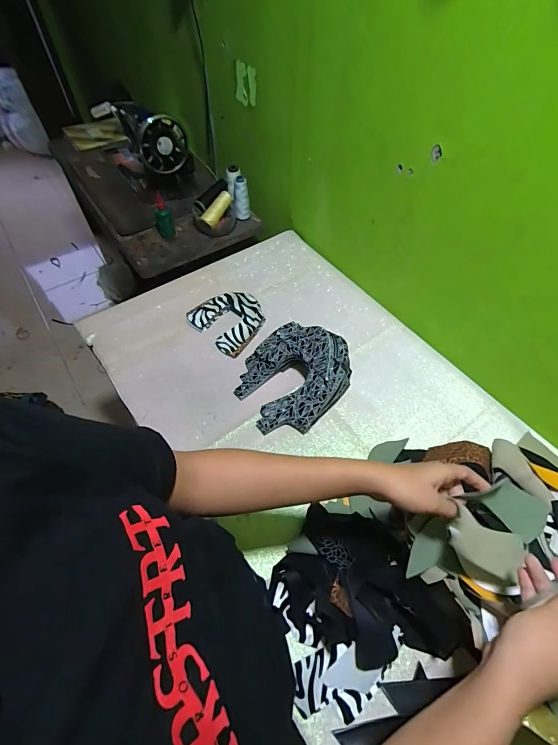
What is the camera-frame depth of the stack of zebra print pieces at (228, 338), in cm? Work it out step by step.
Edges: (190, 310), (240, 353)
Actual size across the view ≈ 15.2 cm
Size in the image = √((240 - 190)² + (353 - 310)²) = 66 px
Focal length ≈ 350 px
Depth = focal length · actual size / size in the image = 350 · 15.2 / 66 = 80.6 cm
